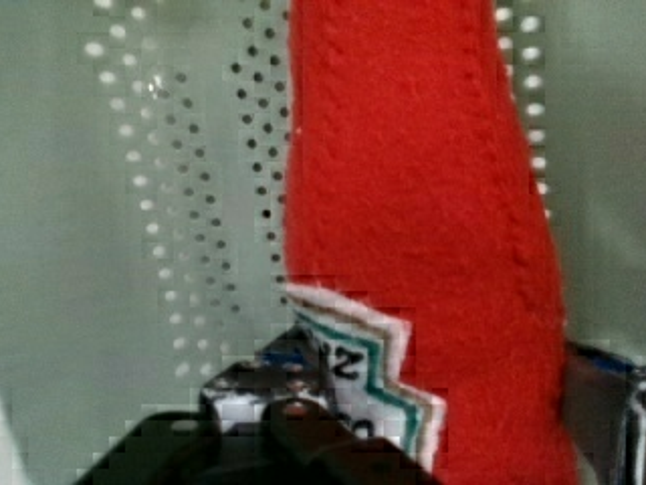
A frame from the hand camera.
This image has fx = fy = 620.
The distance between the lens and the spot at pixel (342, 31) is 15 cm.
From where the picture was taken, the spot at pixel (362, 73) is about 15 cm away.
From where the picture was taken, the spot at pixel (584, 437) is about 14 cm away.
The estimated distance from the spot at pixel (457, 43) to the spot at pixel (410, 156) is 3 cm.
